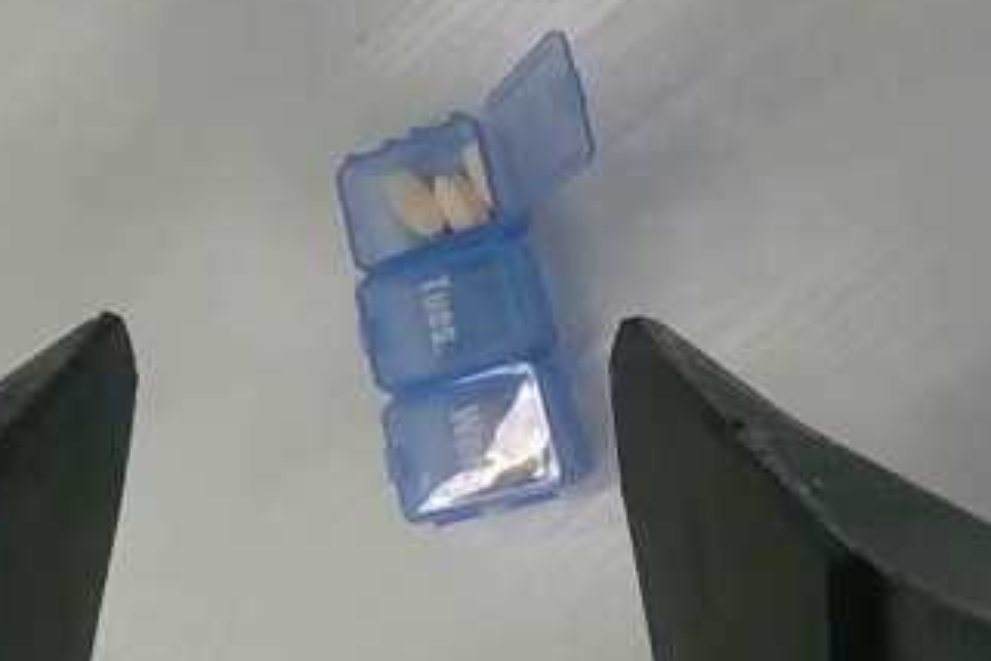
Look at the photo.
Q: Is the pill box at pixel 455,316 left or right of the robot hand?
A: right
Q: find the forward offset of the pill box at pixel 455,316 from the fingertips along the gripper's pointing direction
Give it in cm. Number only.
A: 6.7
